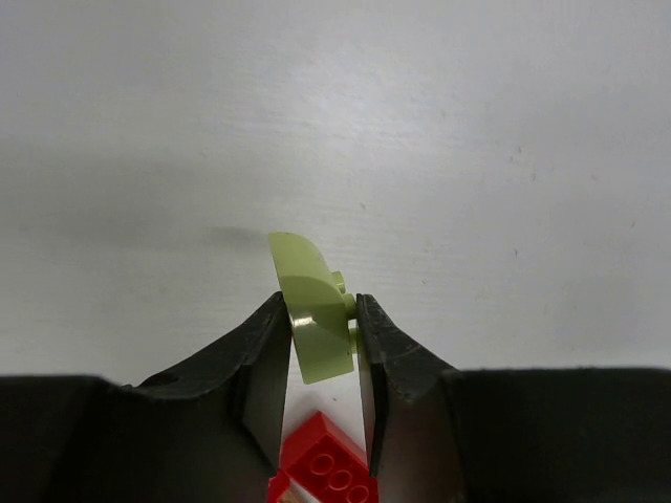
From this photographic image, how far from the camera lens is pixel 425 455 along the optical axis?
46 millimetres

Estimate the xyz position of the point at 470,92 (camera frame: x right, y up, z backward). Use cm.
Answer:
(6.8, 8.5, -21.2)

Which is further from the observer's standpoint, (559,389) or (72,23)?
(72,23)

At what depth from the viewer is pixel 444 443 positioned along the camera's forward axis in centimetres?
3.8

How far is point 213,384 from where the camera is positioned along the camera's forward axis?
69 mm

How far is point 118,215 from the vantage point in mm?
183

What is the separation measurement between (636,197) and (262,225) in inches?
9.17

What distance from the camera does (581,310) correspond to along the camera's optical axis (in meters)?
0.266

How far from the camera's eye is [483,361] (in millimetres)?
255

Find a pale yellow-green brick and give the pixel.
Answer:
(311, 320)

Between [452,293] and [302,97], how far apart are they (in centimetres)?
13.5

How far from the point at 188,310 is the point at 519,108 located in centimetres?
20.4

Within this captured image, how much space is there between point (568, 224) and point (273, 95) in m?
0.188

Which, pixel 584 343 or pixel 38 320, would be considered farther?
pixel 584 343

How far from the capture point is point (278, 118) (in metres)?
0.191

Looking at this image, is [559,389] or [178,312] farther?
[178,312]

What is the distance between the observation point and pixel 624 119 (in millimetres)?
240

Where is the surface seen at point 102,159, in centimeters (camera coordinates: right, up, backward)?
(-10.3, 4.2, -17.6)
